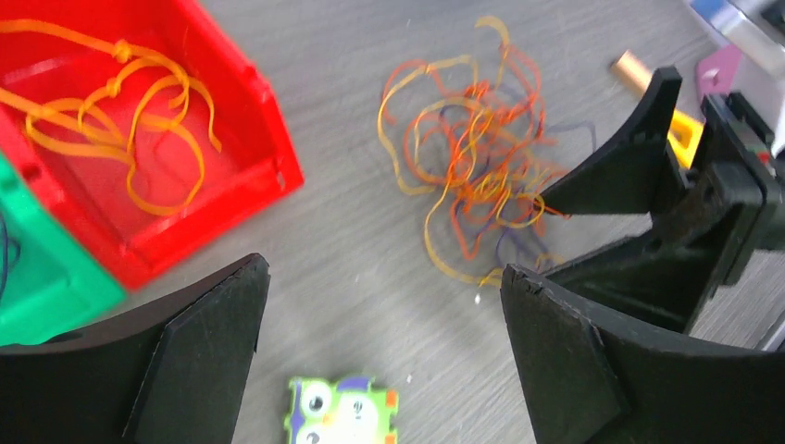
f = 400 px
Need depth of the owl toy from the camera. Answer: 0.24 metres
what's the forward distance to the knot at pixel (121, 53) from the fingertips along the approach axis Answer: 0.19 metres
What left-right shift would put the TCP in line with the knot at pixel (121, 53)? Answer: 0.19 metres to the left
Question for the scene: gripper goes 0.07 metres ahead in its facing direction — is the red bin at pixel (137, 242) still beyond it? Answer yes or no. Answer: No
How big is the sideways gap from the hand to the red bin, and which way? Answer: 0.13 metres to the left
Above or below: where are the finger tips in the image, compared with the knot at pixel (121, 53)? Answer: Below
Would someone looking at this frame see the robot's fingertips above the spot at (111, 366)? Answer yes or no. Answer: Yes
